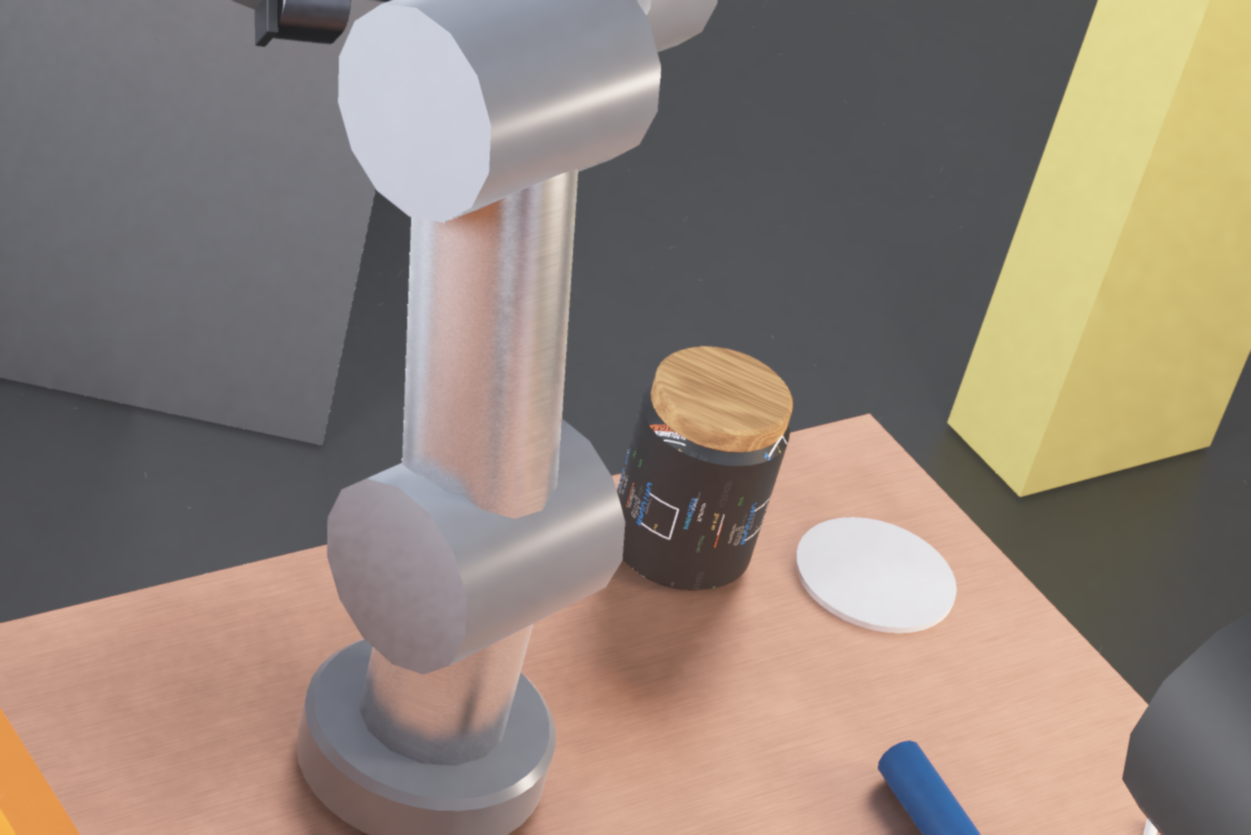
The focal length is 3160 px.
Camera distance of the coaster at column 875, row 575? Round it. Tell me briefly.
175 centimetres from the camera.
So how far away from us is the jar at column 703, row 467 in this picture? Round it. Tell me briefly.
I'd say 166 centimetres.
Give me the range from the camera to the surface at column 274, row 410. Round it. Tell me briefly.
The depth is 275 centimetres.
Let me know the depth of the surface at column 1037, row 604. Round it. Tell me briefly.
Somewhere near 177 centimetres.
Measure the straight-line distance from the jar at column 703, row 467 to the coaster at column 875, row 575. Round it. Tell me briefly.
approx 15 centimetres
